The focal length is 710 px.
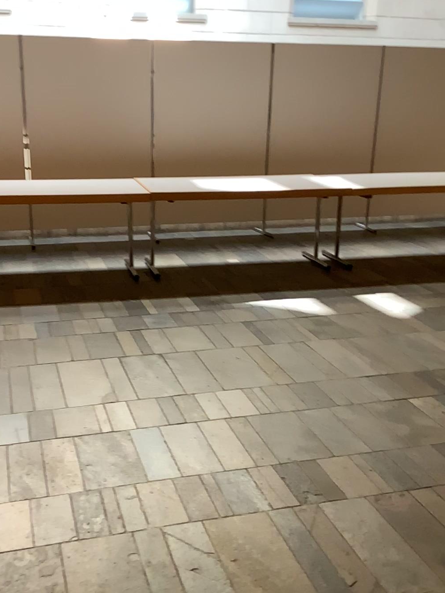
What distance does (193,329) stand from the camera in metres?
4.55

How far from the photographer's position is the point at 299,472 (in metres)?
2.92

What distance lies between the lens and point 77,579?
88.6 inches

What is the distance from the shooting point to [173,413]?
135 inches

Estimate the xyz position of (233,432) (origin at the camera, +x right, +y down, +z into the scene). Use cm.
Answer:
(5, 63, 324)

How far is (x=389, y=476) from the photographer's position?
2.91 meters

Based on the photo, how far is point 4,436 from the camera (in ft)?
10.3

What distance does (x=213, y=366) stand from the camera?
3975 millimetres

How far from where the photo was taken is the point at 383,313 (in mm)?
4969

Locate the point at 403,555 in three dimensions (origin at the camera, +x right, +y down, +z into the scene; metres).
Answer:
(0.61, 0.88, 2.41)

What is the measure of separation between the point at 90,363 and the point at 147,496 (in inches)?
54.2

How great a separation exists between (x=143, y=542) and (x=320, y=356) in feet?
6.51

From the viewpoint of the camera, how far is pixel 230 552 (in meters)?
2.40

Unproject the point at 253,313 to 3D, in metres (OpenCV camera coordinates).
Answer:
(0.21, 0.12, 4.91)
